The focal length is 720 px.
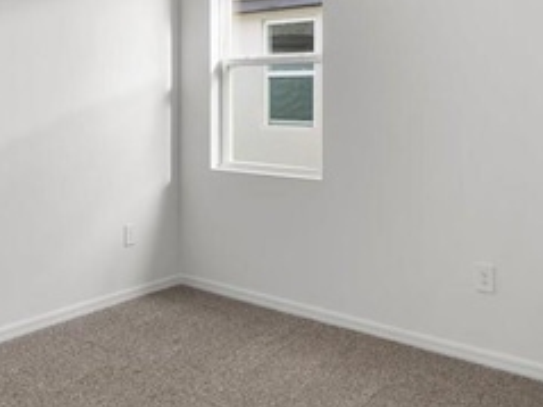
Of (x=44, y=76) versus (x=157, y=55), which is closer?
(x=44, y=76)

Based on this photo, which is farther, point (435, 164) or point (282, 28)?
point (282, 28)

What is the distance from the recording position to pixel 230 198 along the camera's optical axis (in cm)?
429

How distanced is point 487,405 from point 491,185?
0.93 m

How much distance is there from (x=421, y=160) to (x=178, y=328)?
4.86ft

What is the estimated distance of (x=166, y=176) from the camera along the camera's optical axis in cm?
442

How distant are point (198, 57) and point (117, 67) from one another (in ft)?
1.84

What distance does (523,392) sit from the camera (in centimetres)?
320

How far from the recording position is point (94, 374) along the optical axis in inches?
126

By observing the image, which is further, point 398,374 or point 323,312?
point 323,312

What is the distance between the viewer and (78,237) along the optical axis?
152 inches

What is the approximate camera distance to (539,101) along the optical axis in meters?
3.20

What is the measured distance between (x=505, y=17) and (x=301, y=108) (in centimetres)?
137

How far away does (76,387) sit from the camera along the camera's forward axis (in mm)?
3065

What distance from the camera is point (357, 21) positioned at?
3.65 m

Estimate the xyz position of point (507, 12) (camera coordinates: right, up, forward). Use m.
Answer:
(1.03, 0.85, 3.22)

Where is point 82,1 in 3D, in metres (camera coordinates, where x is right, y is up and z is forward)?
(-1.02, 1.09, 3.72)

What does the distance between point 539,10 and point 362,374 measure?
173cm

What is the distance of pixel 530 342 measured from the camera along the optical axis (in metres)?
3.37

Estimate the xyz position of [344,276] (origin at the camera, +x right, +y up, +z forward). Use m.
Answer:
(0.36, -0.36, 3.89)

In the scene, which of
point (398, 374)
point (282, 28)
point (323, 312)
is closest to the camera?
point (398, 374)

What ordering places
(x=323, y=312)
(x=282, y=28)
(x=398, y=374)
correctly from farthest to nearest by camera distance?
(x=282, y=28), (x=323, y=312), (x=398, y=374)

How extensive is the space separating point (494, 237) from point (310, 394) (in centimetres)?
108
